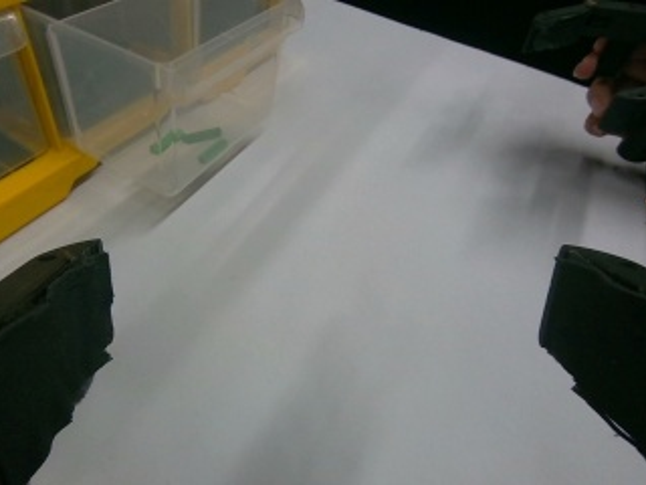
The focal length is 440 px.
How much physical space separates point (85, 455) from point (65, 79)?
178mm

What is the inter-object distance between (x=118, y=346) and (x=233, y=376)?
5.8 centimetres

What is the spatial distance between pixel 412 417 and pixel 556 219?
0.666 ft

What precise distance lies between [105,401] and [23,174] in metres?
0.136

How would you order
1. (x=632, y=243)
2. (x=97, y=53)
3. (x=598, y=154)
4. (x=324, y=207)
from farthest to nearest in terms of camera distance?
(x=598, y=154) → (x=632, y=243) → (x=324, y=207) → (x=97, y=53)

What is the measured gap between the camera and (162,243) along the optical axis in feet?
0.814

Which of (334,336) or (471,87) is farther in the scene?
(471,87)

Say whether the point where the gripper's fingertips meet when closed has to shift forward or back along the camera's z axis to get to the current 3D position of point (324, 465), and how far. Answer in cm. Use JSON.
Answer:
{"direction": "forward", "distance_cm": 7.5}

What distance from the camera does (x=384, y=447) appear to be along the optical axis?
200 mm

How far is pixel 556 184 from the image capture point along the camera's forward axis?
36.5 cm

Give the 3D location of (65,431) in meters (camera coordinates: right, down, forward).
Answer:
(-0.108, 0.080, 0.174)

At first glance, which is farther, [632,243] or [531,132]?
[531,132]

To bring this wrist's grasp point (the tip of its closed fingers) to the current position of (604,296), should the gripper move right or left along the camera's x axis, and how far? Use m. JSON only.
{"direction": "right", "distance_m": 0.047}

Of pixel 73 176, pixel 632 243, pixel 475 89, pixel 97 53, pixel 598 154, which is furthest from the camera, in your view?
pixel 475 89

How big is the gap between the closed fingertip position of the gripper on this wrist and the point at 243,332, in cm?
12.2

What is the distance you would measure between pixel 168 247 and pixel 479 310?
18.5 cm

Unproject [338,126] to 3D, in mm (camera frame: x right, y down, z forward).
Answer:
(11, -95, 361)

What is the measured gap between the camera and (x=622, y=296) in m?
0.074

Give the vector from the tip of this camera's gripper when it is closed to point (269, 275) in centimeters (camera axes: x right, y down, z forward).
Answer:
(-3.0, 1.1, 13.5)

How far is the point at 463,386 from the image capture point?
229 millimetres

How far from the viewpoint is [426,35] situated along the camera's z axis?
515 millimetres

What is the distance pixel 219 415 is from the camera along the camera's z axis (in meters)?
0.193

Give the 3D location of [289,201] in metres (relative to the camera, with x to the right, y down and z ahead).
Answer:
(-0.023, -0.028, 0.293)

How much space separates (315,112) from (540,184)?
0.618 ft

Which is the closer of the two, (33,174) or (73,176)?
(33,174)

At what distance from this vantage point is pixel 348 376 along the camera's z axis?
21.9 centimetres

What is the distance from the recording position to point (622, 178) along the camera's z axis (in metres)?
0.390
